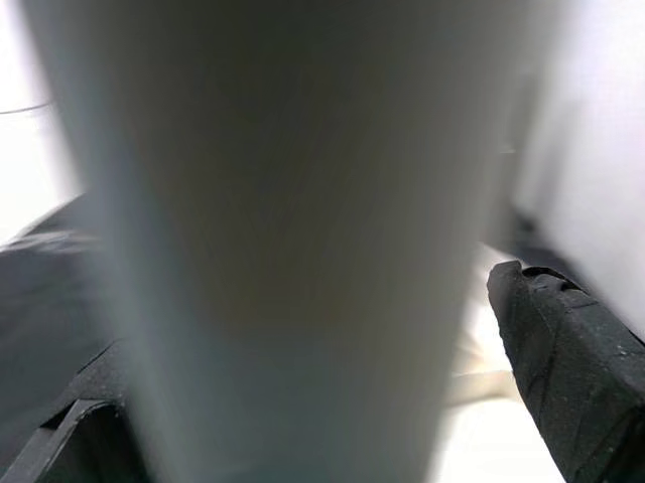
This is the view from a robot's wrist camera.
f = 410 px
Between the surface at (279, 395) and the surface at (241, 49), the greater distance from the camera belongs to the surface at (279, 395).
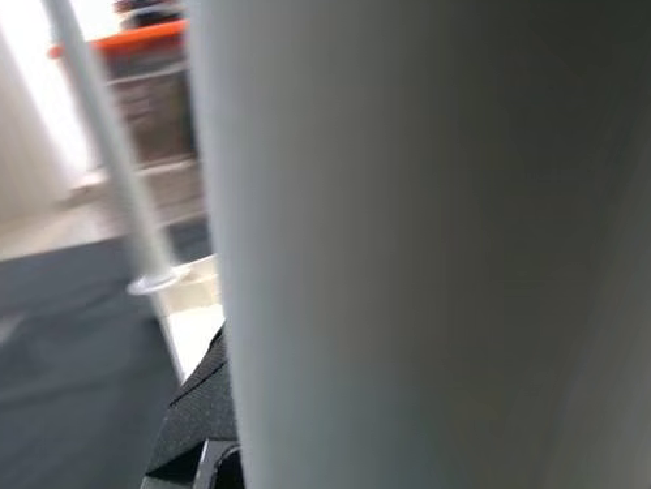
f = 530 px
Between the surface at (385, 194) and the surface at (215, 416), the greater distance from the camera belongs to the surface at (215, 416).
